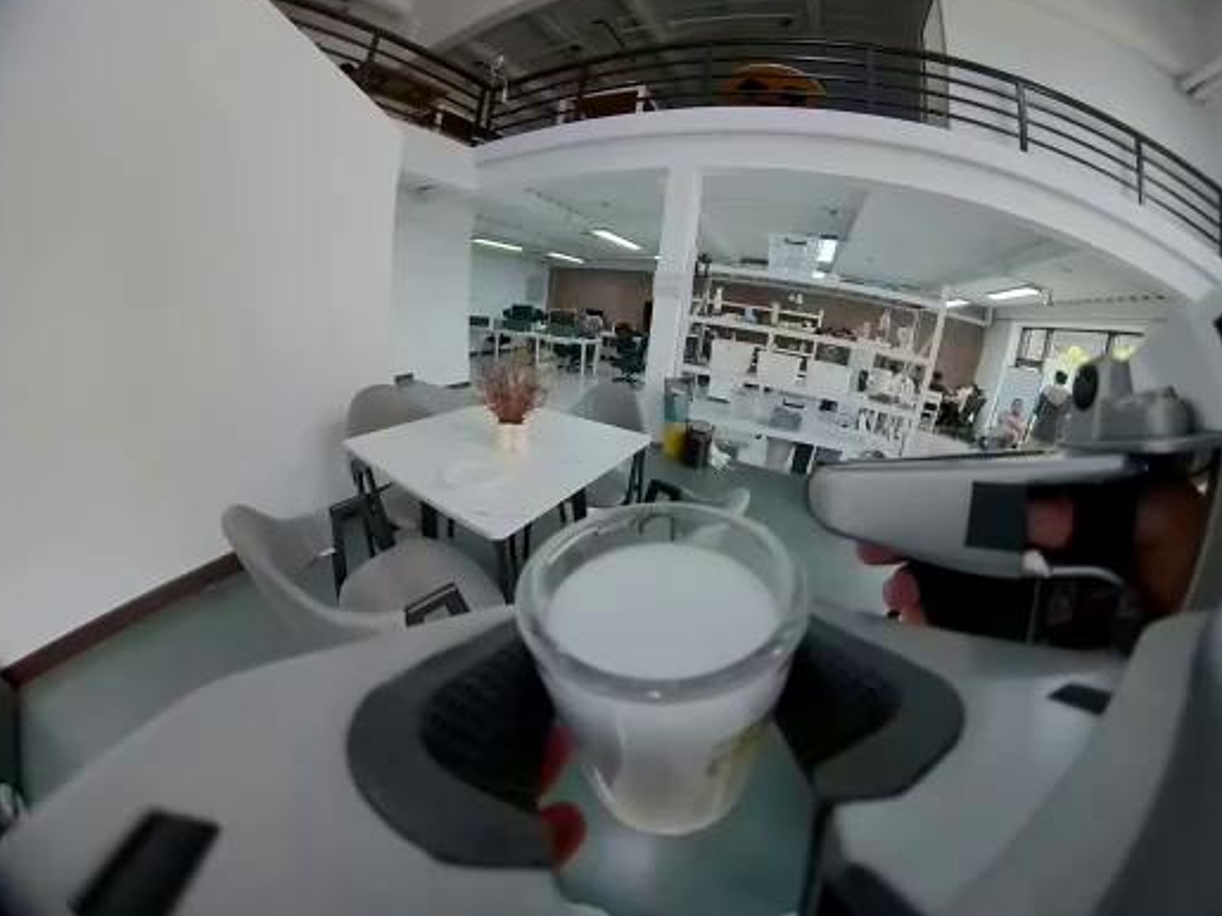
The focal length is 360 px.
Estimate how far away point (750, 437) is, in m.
3.11
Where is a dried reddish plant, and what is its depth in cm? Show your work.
Position in the image: (508, 385)
Edges: (498, 364), (525, 418)
Apparent size = sqrt((525 - 498)^2 + (418 - 364)^2) = 60 px
Actual size ≈ 16.2 cm
Distance = focal length * actual size / apparent size = 360 * 16.2 / 60 = 97.2 cm
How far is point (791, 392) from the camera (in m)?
2.74
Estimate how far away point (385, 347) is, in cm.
159.7
